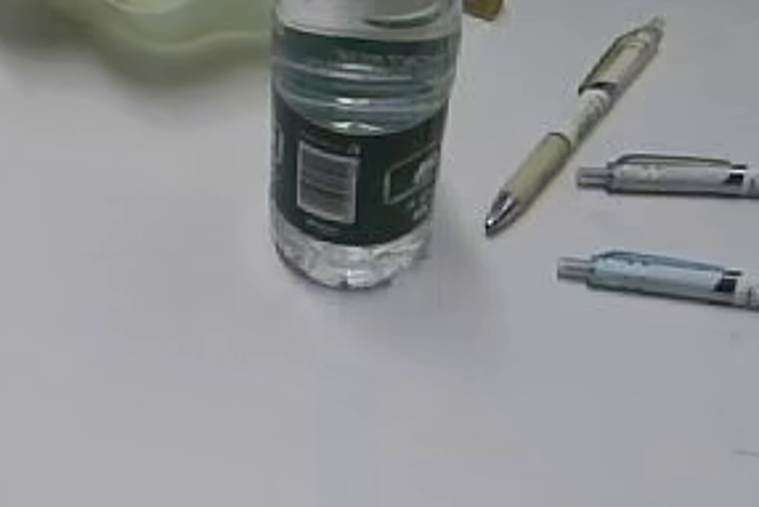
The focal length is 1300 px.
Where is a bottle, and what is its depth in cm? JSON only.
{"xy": [367, 72], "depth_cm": 38.9}
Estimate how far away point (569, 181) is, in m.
0.500
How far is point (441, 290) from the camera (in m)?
0.464
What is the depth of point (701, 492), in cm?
40.9
